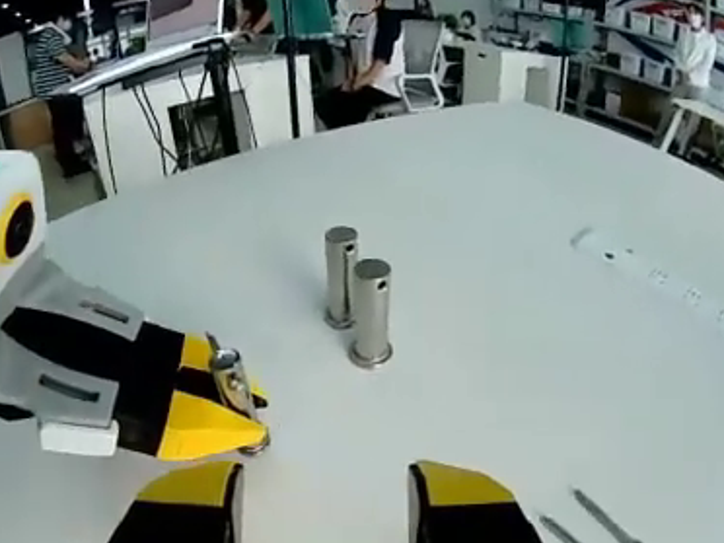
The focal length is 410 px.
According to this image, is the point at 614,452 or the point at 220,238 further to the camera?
the point at 220,238

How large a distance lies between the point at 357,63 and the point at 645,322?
2.448 m

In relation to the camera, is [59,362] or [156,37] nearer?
[59,362]

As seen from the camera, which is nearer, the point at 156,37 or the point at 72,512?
the point at 72,512

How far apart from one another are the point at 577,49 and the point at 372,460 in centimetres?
433.1

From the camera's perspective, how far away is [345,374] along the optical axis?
23.5 centimetres

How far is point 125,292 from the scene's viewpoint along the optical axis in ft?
0.973

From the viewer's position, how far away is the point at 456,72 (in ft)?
11.236

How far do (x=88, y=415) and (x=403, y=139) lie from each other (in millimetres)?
585

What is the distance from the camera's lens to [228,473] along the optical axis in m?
0.094

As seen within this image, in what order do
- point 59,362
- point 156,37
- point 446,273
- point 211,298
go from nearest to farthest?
point 59,362
point 211,298
point 446,273
point 156,37

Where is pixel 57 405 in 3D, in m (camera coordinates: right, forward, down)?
(-0.108, 0.113, 0.049)

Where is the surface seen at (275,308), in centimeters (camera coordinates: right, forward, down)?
(-6.0, 28.5, 2.6)

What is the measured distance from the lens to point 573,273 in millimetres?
322

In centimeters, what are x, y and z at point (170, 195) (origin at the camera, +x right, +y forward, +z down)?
(-23.1, 45.8, -9.5)

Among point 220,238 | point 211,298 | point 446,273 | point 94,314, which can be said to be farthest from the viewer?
point 220,238

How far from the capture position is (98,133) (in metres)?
1.603

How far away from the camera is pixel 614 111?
13.864 feet

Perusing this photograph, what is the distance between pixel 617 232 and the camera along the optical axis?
384 mm

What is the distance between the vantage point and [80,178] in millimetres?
2807

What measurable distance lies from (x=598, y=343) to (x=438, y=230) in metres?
0.178

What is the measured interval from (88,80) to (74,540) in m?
0.521

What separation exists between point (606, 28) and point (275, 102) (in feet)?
15.209
